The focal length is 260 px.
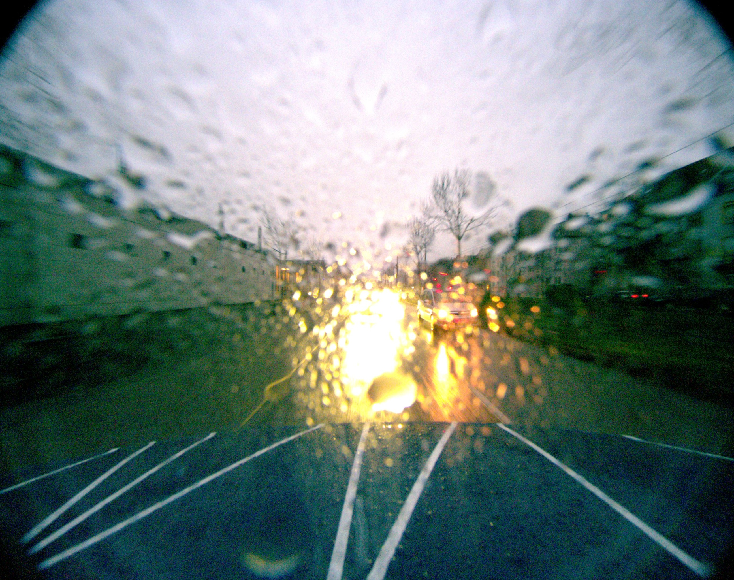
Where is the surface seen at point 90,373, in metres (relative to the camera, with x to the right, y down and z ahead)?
(-5.34, 1.54, 4.95)

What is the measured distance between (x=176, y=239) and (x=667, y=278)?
52790mm

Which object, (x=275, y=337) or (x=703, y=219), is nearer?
(x=275, y=337)

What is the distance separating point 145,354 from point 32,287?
24.9 feet

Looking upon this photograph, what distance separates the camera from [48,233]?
32.5 feet

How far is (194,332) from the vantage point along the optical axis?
9551mm

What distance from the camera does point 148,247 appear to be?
14.4 metres

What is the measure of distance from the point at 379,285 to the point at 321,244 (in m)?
15.5

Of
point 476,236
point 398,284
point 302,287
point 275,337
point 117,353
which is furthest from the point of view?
point 398,284

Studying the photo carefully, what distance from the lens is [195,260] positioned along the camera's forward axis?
18.2 metres

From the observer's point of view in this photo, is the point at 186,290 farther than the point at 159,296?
Yes

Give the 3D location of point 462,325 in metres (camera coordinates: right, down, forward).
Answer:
(3.55, 1.24, 9.74)

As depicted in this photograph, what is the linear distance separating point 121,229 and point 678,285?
177 ft

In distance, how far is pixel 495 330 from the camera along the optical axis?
9307mm

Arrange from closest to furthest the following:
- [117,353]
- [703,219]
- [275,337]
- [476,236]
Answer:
[117,353] → [275,337] → [476,236] → [703,219]

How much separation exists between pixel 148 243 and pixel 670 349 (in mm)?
21259

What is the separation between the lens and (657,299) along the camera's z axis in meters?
23.5

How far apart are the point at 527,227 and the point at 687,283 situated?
19.7 m

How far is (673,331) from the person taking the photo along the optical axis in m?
8.88

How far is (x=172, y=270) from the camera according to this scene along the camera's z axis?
16151 mm

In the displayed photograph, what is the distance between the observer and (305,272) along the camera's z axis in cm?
4175

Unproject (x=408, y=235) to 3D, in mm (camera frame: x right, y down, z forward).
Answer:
(4203, -5980, 26937)
